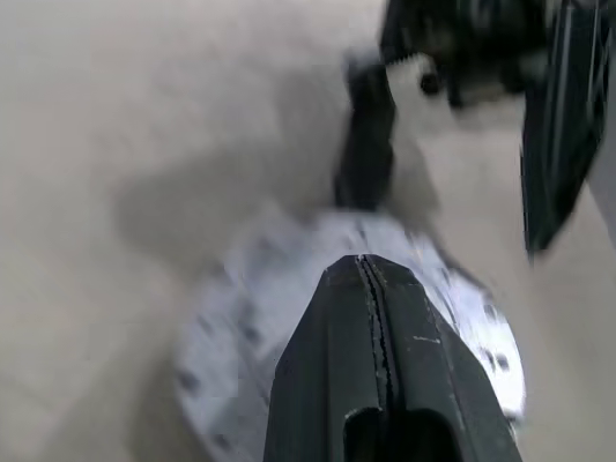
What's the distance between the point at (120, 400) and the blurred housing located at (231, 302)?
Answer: Estimated: 39 millimetres.
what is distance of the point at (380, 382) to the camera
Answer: Approximately 60 millimetres.
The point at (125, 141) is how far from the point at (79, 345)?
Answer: It's about 93 millimetres.
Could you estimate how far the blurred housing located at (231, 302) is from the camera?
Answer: I'd estimate 126 millimetres.
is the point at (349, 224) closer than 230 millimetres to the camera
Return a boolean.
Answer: true
